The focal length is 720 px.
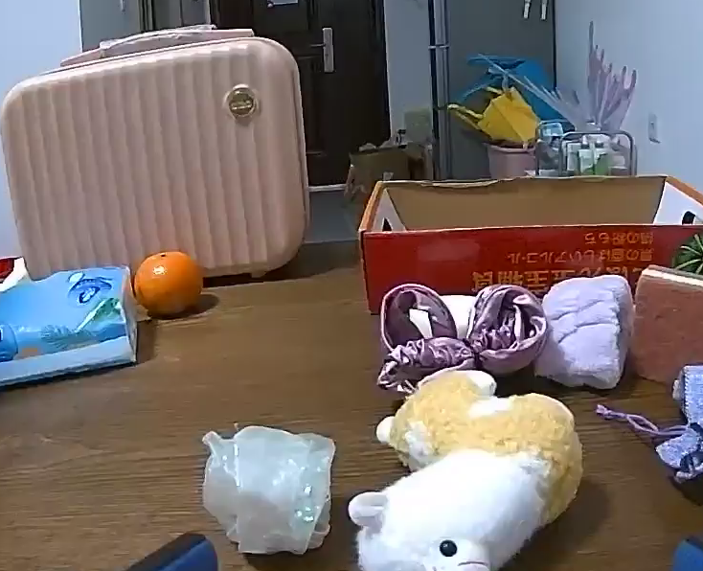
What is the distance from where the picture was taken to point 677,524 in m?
0.31

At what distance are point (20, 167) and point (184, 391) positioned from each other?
347 millimetres

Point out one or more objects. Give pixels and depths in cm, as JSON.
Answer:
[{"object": "plush lamb", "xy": [466, 505], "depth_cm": 27.6}, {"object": "red cardboard box", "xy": [553, 251], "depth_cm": 57.1}]

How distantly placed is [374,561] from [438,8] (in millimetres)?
3168

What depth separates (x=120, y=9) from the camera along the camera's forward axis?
10.348 ft

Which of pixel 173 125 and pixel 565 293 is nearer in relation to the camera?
pixel 565 293

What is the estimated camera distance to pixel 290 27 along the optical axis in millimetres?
4820

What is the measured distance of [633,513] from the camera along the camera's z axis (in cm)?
32.1

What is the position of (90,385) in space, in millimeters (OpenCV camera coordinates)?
(-205, 73, 530)

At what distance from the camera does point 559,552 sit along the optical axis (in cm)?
30.2

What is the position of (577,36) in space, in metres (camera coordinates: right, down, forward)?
(0.897, -1.048, 2.743)

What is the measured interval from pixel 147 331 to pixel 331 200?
4146 millimetres

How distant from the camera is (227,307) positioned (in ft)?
2.18

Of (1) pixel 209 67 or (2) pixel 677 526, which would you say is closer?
(2) pixel 677 526

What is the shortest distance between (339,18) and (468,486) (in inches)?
193.72

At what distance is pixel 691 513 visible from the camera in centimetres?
31.3

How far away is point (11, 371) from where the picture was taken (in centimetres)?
52.9

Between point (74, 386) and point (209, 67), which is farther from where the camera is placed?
point (209, 67)
